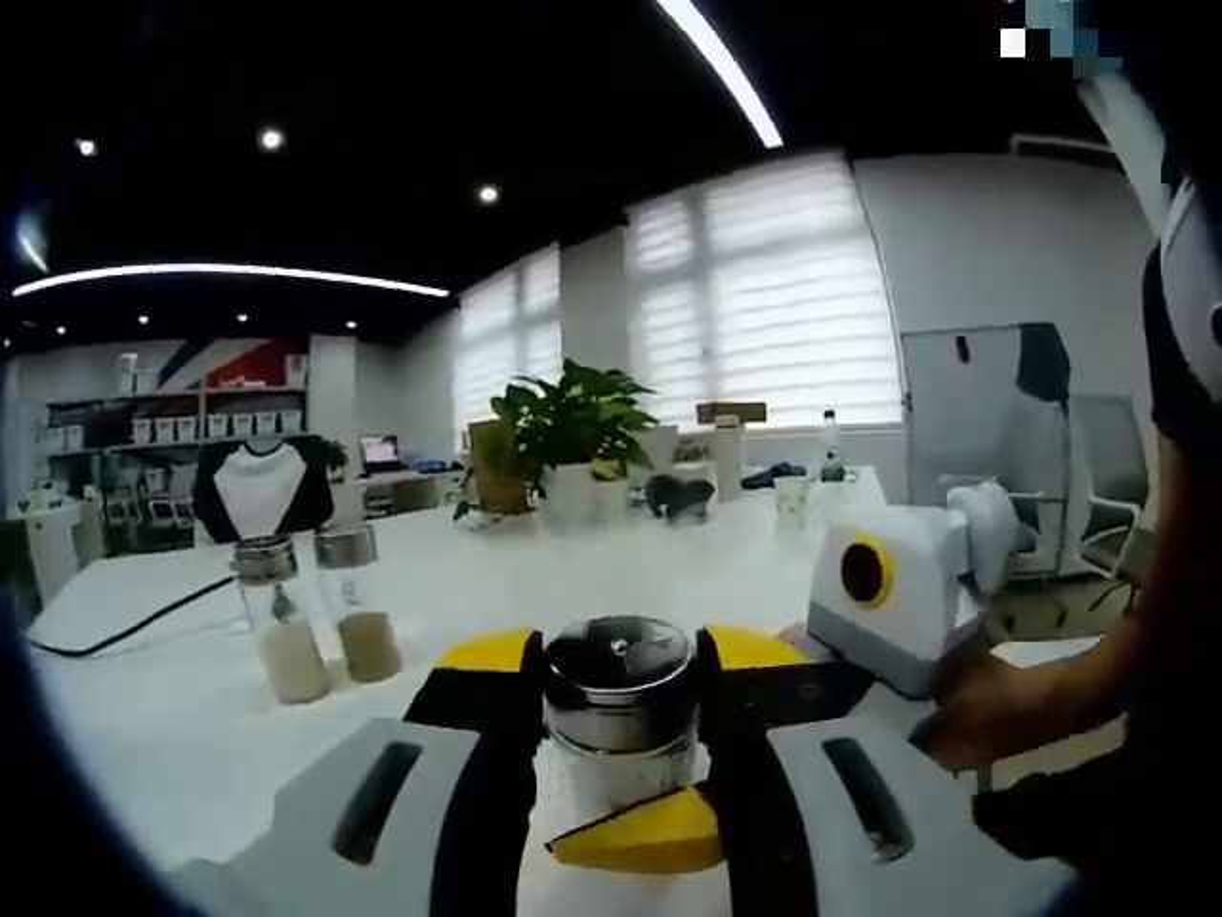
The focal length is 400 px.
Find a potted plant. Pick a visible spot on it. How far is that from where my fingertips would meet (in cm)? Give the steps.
Where the fingertips would meet: pixel (616, 609), depth ≈ 12.4 cm
Potted plant: pixel (575, 421), depth ≈ 84.2 cm
Forward = object depth - fingertip depth = 84.2 - 12.4 = 71.8 cm
Right of the fingertips ≈ -9.9 cm
Down from the fingertips ≈ -12.1 cm
Total distance = √(forward² + right² + down²) = √(71.8² + (-9.9)² + (-12.1)²) = 73.5 cm
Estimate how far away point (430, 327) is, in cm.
435.2
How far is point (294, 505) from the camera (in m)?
0.793
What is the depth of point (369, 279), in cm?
291.3
